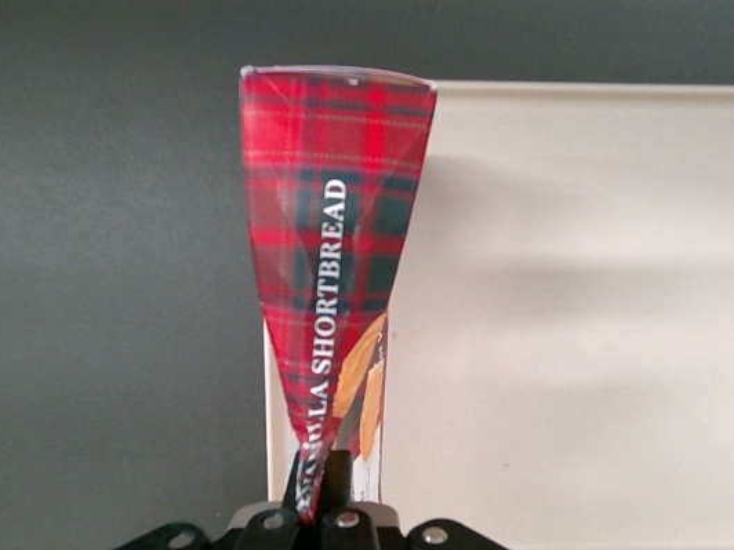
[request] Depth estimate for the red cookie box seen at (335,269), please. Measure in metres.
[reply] 0.113 metres
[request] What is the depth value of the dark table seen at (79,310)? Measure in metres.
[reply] 0.279 metres
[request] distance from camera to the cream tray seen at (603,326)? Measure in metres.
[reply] 0.289 metres
